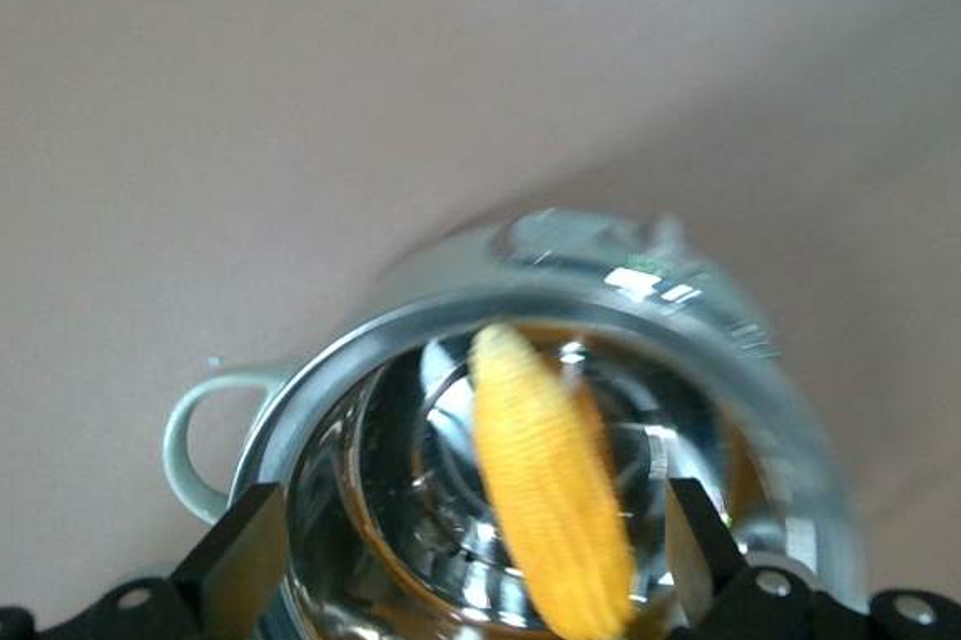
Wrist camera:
Input: aligned with the corn seen at x=552, y=492 within 20 mm?
Output: No.
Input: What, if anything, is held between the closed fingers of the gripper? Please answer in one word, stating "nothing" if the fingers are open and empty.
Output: Nothing
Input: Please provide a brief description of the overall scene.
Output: A pale green pot with a shiny metal interior and a loop handle stands on a plain, light brownish surface. A yellow ear of corn is seen over the opening of the pot. Two dark gripper fingers extend into view from the lower corners.
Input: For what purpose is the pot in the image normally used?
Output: Cooking food
Input: How far should the end effector advance along its axis to be level with the corn seen at x=552, y=492?
Output: 95 mm.
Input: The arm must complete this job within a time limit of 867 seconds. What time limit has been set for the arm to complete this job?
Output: 867 seconds
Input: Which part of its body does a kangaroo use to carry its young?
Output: A female kangaroo carries her young in a pouch on her abdomen.
